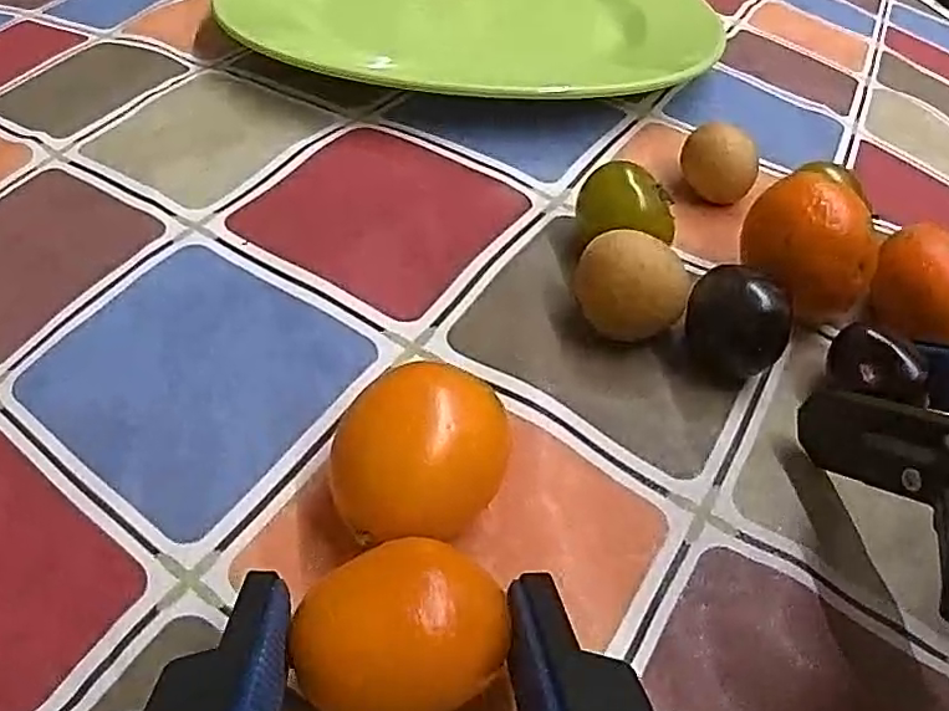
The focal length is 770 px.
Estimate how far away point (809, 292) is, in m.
0.172
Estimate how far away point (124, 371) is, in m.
0.175
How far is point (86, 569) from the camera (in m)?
0.141
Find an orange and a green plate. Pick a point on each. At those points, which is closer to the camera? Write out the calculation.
Orange: pixel (402, 634), depth ≈ 10.8 cm
Green plate: pixel (450, 6), depth ≈ 31.0 cm
Depths: 10.8 < 31.0
Answer: orange
